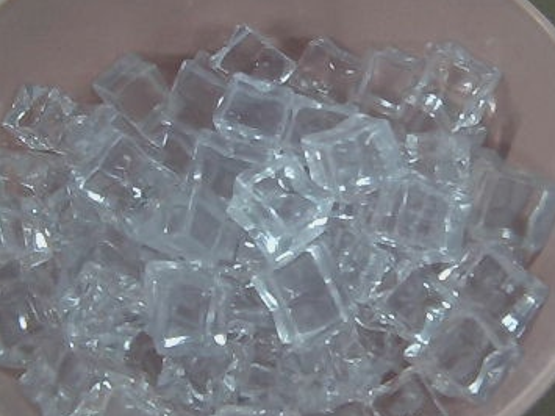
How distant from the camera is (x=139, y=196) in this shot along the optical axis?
23.6 centimetres

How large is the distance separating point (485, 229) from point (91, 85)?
14.9cm

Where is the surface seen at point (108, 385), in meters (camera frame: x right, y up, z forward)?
(-0.046, -0.048, 0.200)

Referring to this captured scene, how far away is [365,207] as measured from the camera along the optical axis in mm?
233

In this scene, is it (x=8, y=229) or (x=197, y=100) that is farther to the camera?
(x=197, y=100)

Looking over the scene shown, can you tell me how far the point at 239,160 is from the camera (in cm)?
24.4

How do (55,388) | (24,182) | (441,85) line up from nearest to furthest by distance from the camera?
(55,388) → (24,182) → (441,85)

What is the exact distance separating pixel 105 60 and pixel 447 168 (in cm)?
13.1

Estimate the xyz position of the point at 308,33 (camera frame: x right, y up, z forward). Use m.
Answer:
(0.012, 0.069, 0.287)

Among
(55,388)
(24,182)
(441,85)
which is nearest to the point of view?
(55,388)

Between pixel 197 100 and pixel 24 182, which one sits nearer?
pixel 24 182

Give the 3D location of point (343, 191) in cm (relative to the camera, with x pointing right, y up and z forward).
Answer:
(2.1, 0.5, 23.4)

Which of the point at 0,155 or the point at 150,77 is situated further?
the point at 150,77

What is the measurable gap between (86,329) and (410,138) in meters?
0.122

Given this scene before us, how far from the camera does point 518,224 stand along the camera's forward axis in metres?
0.226

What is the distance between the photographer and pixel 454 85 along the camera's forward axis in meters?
0.256

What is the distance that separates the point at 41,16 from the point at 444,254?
156mm

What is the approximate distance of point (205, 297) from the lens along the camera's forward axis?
0.719ft

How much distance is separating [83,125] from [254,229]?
7.1 centimetres

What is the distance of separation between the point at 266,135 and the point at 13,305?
3.81 inches

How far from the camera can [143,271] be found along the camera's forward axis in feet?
0.737

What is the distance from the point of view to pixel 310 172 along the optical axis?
237 millimetres

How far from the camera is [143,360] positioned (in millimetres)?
214
